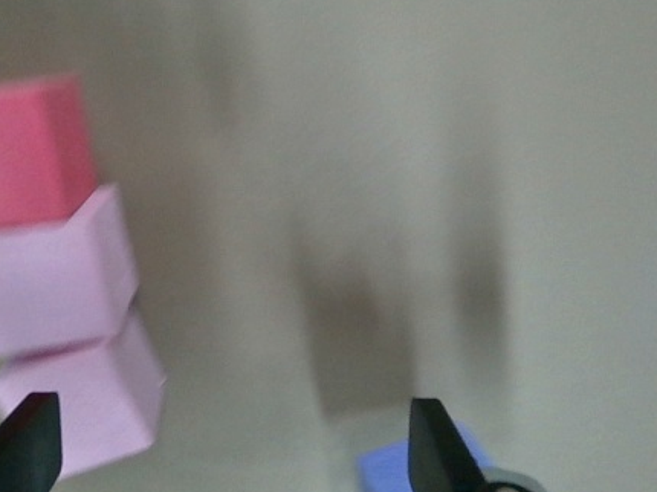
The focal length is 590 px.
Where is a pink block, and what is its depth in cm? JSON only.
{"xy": [52, 284], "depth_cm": 26.8}
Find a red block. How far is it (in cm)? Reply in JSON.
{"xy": [2, 152], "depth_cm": 25.0}
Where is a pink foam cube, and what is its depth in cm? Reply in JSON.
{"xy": [107, 384], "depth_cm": 28.4}
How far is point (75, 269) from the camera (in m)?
0.27
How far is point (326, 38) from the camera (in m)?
0.30
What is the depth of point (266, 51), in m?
0.30
